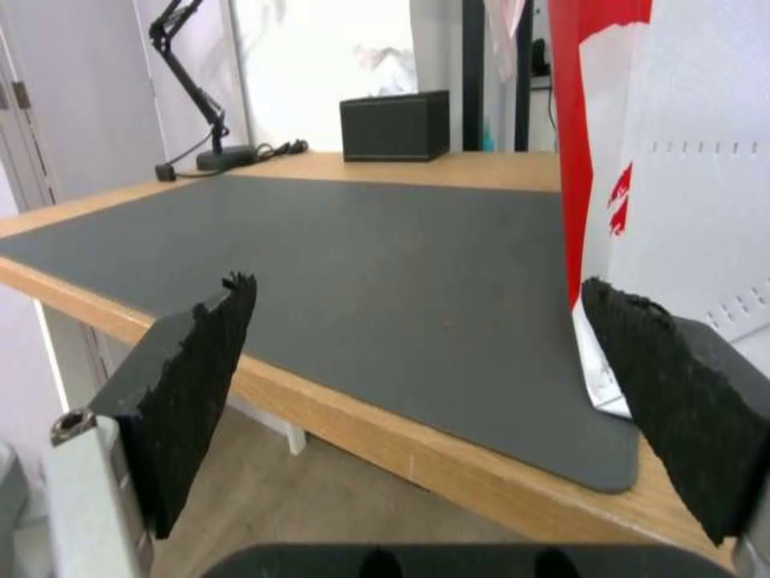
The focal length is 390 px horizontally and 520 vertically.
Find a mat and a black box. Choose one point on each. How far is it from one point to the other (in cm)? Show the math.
Mat: at (361, 273), depth ≈ 39.5 cm
Black box: at (395, 126), depth ≈ 78.1 cm
Difference across the image ≈ 23.3 cm
Depth difference = 78.1 - 39.5 = 38.6 cm
Straight-line distance = sqrt(difference across the image^2 + depth difference^2) = sqrt(23.3^2 + 38.6^2) = 45.1 cm
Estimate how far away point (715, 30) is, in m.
0.15
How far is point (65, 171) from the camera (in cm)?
100.7
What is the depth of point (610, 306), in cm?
11.2
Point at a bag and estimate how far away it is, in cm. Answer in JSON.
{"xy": [682, 177], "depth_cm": 17.0}
